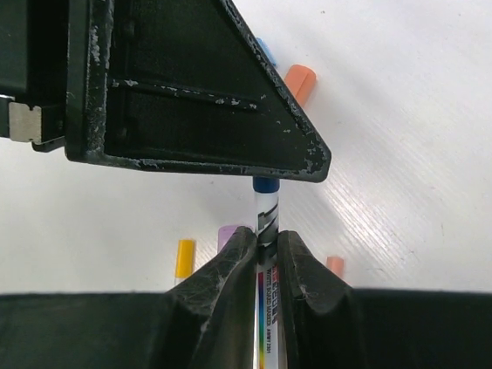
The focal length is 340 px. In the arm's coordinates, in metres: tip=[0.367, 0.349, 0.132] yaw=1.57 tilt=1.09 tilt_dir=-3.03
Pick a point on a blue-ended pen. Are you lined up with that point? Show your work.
Blue-ended pen: pixel (267, 187)
Going straight down, the gripper lands at: (267, 238)
Error right in the image ≈ 0.003 m
Error up in the image ≈ 0.019 m
Image right, in the arm's axes = (cos(yaw), sin(yaw)) = (cos(1.57), sin(1.57)) = (0.001, 1.000)
Image up, in the arm's axes = (-sin(yaw), cos(yaw)) = (-1.000, 0.001)
Move = error right × image right + error up × image up = 0.003 × (0.001, 1.000) + 0.019 × (-1.000, 0.001) = (-0.019, 0.003) m
Target = tip + move = (0.367, 0.349) + (-0.019, 0.003) = (0.348, 0.352) m
Distance to move = √((-0.019)² + 0.003²) = 0.019 m
Lined up (within 0.02 m)? 0.019 < 0.02, so yes
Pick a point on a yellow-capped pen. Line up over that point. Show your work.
Yellow-capped pen: pixel (185, 255)
Going straight down, the gripper lands at: (267, 238)
Error right in the image ≈ -0.096 m
Error up in the image ≈ -0.003 m
Image right, in the arm's axes = (cos(yaw), sin(yaw)) = (cos(1.57), sin(1.57)) = (0.001, 1.000)
Image up, in the arm's axes = (-sin(yaw), cos(yaw)) = (-1.000, 0.001)
Move = error right × image right + error up × image up = -0.096 × (0.001, 1.000) + (-0.003) × (-1.000, 0.001) = (0.003, -0.096) m
Target = tip + move = (0.367, 0.349) + (0.003, -0.096) = (0.370, 0.253) m
Distance to move = √(0.003² + (-0.096)²) = 0.096 m
Already lined up (within 0.02 m)? 0.096 ≥ 0.02, so no
